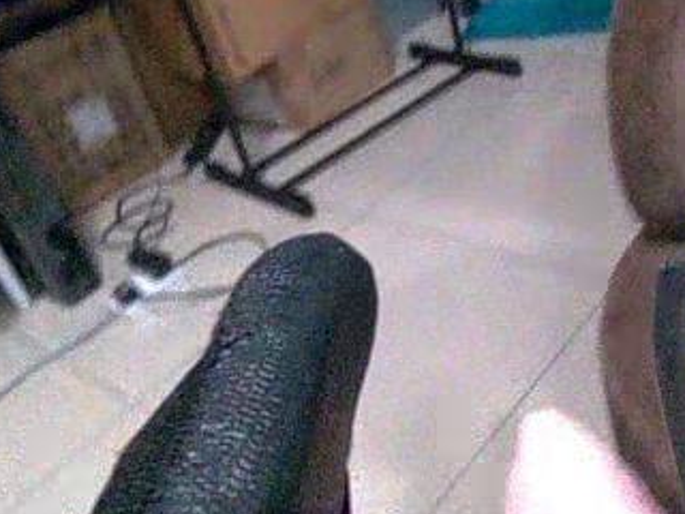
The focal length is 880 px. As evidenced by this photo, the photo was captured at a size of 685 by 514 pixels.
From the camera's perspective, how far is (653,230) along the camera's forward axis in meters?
0.825

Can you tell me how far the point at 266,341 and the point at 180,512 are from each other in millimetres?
17

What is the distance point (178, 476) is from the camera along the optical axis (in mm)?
63

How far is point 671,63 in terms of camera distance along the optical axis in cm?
72.7

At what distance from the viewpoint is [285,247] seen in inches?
3.72

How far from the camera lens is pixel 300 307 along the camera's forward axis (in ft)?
0.251

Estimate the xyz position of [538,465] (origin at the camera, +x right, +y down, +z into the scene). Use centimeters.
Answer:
(16.4, 17.4, 72.3)

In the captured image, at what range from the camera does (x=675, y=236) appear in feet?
2.654

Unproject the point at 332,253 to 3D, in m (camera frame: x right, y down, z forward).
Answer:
(-0.001, 0.000, 0.088)

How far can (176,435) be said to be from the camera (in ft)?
0.219

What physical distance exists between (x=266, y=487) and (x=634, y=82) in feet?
2.481

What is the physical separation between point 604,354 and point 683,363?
2.359 ft

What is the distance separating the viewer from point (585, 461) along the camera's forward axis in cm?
70.7

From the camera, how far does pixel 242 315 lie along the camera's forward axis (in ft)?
0.252

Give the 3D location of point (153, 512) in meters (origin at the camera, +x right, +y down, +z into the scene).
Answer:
(-0.012, 0.017, 0.060)
